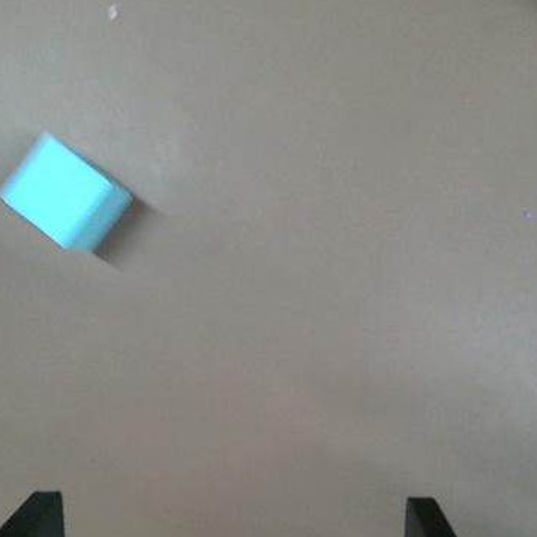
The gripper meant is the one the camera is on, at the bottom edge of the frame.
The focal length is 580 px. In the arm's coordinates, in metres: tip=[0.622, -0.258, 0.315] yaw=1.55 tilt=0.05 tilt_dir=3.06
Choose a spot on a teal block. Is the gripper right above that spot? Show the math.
Teal block: at (65, 194)
Spot straight below the gripper: (259, 367)
Gap right in the image ≈ -0.137 m
Gap up in the image ≈ 0.137 m
Image right, in the arm's axes = (cos(yaw), sin(yaw)) = (cos(1.55), sin(1.55)) = (0.021, 1.000)
Image up, in the arm's axes = (-sin(yaw), cos(yaw)) = (-1.000, 0.021)
Move = gap right × image right + gap up × image up = -0.137 × (0.021, 1.000) + 0.137 × (-1.000, 0.021) = (-0.140, -0.134) m
Target = tip + move = (0.622, -0.258) + (-0.140, -0.134) = (0.482, -0.392) m
Length of the move = √((-0.140)² + (-0.134)²) = 0.194 m
Lined up (within 0.02 m)? 0.194 ≥ 0.02, so no
